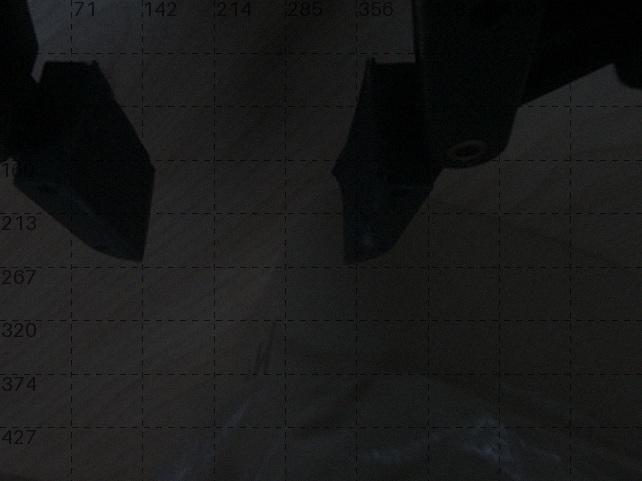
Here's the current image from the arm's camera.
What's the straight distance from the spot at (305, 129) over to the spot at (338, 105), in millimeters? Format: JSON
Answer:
{"value_mm": 12}
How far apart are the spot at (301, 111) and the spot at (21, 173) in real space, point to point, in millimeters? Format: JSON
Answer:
{"value_mm": 88}
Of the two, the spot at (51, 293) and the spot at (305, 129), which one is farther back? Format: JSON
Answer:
{"value": "spot at (51, 293)"}
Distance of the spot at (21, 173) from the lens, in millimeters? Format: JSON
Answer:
{"value_mm": 65}
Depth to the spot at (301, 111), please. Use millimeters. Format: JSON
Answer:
{"value_mm": 136}
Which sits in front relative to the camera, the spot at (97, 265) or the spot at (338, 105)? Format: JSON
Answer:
{"value": "spot at (338, 105)"}
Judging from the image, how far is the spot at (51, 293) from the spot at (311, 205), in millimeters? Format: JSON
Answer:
{"value_mm": 117}
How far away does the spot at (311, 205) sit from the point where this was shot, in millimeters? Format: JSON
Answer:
{"value_mm": 150}
